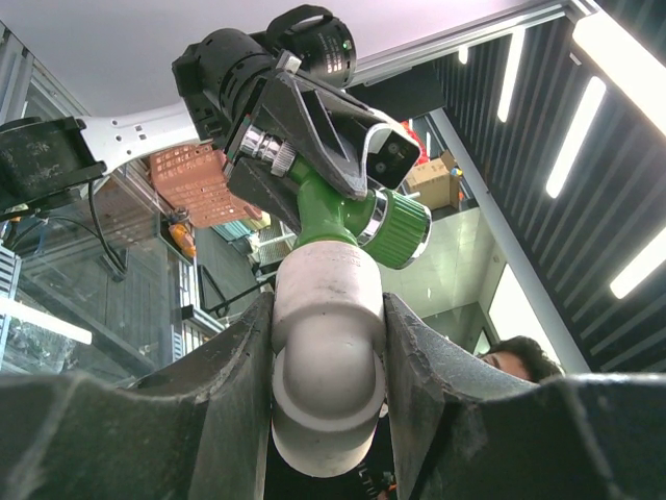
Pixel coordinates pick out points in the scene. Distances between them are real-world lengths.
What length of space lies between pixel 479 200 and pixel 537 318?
137.6 centimetres

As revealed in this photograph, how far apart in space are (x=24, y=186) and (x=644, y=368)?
3986 mm

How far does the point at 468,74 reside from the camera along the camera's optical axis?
425.6cm

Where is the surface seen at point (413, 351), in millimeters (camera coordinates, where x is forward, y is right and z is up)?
(90, 17, -22)

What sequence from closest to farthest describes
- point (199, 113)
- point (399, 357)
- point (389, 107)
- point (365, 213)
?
1. point (399, 357)
2. point (365, 213)
3. point (199, 113)
4. point (389, 107)

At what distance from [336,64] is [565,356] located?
4405mm

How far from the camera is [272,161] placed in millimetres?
214

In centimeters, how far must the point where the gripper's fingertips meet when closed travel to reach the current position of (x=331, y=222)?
3.4

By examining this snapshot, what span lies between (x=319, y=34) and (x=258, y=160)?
0.493ft

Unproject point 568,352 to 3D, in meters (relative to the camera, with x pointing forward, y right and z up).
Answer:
(3.933, 2.279, -0.996)

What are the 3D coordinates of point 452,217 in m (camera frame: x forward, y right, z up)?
(4.520, 1.295, 0.375)

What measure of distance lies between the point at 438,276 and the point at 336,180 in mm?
4820

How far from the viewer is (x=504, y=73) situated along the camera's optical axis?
3646 millimetres

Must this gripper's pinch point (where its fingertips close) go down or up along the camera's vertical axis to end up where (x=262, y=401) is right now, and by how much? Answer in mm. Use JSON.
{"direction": "down", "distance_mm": 19}

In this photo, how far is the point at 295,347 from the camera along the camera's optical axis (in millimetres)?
116

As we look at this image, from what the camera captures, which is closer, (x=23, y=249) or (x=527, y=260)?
(x=23, y=249)

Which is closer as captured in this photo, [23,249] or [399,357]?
[399,357]

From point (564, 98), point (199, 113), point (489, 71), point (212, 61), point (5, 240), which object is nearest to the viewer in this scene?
point (212, 61)

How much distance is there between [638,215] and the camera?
265.7 centimetres

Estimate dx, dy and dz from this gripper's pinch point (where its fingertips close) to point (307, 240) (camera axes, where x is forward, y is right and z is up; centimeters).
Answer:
(0.6, -0.9, 2.3)

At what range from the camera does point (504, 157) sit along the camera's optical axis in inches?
162.54

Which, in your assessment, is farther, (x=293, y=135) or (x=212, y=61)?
(x=212, y=61)

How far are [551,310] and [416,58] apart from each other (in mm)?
3984

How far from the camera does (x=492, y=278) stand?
190.16 inches

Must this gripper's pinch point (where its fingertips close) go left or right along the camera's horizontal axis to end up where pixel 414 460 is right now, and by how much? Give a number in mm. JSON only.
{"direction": "right", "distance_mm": 17}

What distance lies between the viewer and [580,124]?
9.370 feet

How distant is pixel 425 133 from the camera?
4743mm
